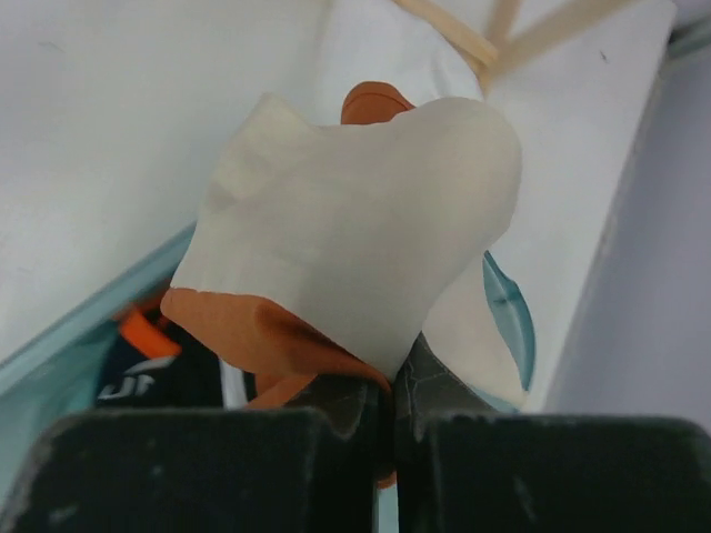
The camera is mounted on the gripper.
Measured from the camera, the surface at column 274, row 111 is 17 centimetres away.
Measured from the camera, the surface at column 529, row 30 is 36 centimetres away.
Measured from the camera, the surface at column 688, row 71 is 54 centimetres away.
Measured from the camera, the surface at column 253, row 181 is 15 centimetres away.
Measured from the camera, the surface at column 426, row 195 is 11 centimetres away.
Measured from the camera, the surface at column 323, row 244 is 11 centimetres away.
